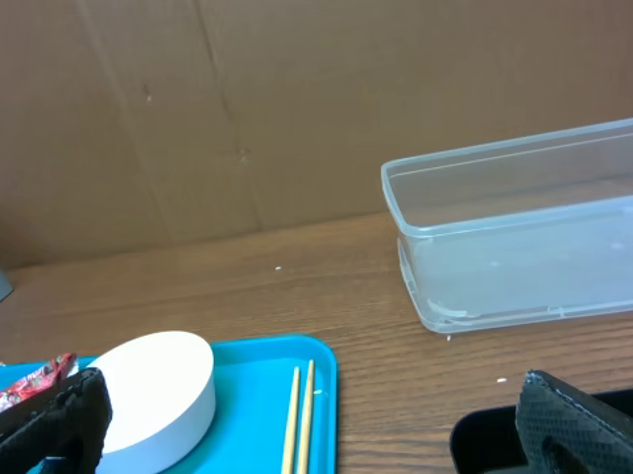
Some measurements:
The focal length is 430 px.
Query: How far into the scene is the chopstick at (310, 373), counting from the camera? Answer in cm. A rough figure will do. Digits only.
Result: 35
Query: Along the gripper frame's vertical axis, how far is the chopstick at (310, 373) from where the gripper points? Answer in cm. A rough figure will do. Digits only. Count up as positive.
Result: -18
